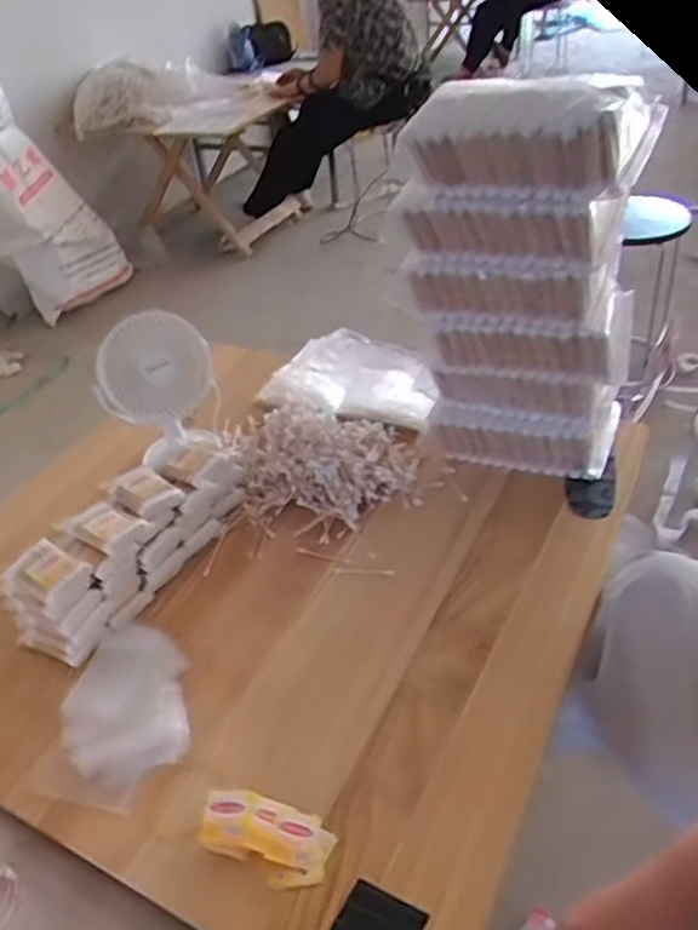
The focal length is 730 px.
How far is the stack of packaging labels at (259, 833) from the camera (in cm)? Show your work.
Edges: (202, 815), (327, 863)
True span ≈ 11.3 cm
Span in the image = √((327 - 202)² + (863 - 815)²) = 134 px
Distance from the camera = focal length · true span / span in the image = 730 · 11.3 / 134 = 61.6 cm
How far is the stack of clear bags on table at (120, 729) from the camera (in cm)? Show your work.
Edges: (161, 631), (89, 806)
True span ≈ 19.1 cm
Span in the image = √((161 - 89)² + (806 - 631)²) = 189 px
Distance from the camera = focal length · true span / span in the image = 730 · 19.1 / 189 = 73.8 cm
